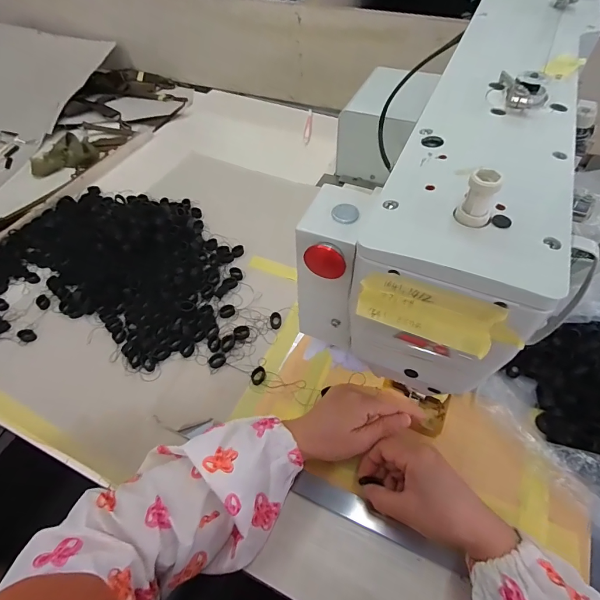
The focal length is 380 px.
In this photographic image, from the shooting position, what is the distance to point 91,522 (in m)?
0.283

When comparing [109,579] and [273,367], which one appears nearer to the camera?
[109,579]

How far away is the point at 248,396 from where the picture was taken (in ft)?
1.407

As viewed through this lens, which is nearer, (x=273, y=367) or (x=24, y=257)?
(x=273, y=367)

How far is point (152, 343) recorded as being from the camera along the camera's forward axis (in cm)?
47.4

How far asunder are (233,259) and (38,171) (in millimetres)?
619

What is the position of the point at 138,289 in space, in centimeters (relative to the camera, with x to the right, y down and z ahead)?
(-22.3, -1.4, 51.9)

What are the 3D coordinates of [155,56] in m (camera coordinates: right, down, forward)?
(-0.429, -0.721, 1.131)

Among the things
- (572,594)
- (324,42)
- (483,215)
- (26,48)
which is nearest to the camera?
(483,215)

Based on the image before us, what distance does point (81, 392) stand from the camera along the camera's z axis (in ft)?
1.430

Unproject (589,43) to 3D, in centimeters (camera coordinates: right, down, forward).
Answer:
(32.0, -28.3, 42.4)

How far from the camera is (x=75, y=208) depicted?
0.637 metres

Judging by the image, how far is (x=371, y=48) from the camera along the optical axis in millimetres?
912

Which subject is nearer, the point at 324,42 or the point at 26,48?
the point at 324,42

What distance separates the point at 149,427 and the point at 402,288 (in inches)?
12.75

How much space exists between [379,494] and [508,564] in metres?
0.102

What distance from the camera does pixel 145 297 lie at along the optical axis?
1.688ft

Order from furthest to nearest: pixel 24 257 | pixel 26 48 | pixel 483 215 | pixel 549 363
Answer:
1. pixel 26 48
2. pixel 24 257
3. pixel 549 363
4. pixel 483 215

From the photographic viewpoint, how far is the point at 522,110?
0.304m

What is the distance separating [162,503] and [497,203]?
1.098 feet

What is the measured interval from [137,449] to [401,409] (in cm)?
27.8

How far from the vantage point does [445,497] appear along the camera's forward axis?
298mm

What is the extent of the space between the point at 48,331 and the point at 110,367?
0.377 feet
